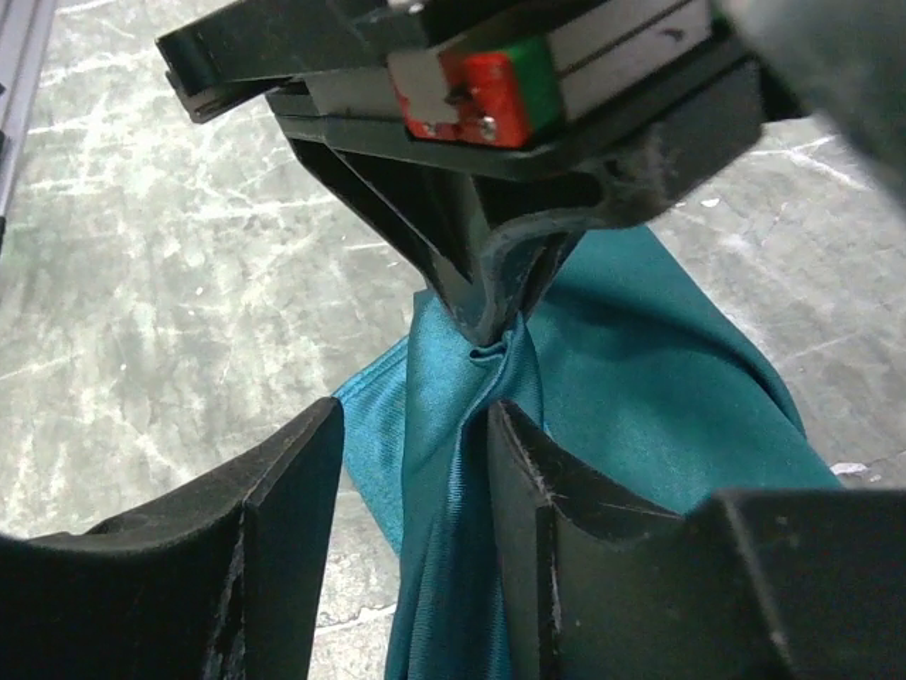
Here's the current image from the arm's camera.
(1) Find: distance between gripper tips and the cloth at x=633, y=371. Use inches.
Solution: approx. 3.0 in
